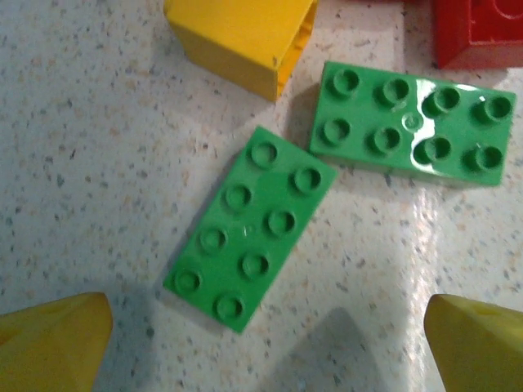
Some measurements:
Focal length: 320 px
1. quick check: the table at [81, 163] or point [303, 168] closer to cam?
point [303, 168]
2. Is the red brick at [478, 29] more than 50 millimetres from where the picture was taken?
yep
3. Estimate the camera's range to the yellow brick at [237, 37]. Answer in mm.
around 95 millimetres
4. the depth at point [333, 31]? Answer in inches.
around 4.9 inches
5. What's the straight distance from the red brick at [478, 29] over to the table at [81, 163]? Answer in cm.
around 14.9 centimetres
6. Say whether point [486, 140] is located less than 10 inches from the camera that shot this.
yep
